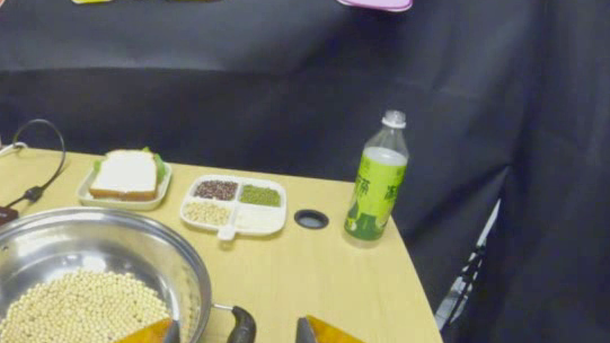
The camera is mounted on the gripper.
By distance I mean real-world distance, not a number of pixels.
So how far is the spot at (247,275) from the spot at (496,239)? Approximately 70.1cm.
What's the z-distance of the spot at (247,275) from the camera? It's roughly 42.4cm from the lens.
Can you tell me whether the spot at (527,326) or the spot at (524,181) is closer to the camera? The spot at (527,326) is in front.
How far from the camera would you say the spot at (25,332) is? Looks like 24.3cm.
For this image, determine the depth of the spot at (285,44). It's 70.7cm away.
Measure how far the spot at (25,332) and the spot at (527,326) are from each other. The distance is about 86.2cm.
